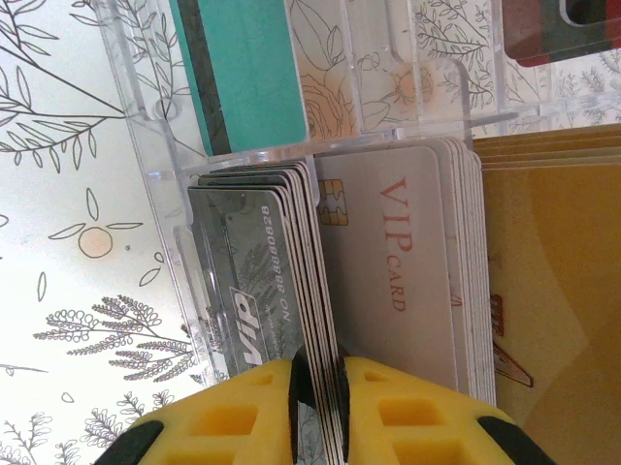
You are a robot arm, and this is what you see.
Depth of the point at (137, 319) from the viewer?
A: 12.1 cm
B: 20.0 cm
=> A
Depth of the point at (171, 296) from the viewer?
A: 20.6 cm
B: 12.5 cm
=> B
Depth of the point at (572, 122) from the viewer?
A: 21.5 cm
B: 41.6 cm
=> A
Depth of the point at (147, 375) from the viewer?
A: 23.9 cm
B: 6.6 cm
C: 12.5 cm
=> C
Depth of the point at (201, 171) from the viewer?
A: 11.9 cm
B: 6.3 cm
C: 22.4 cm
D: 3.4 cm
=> A
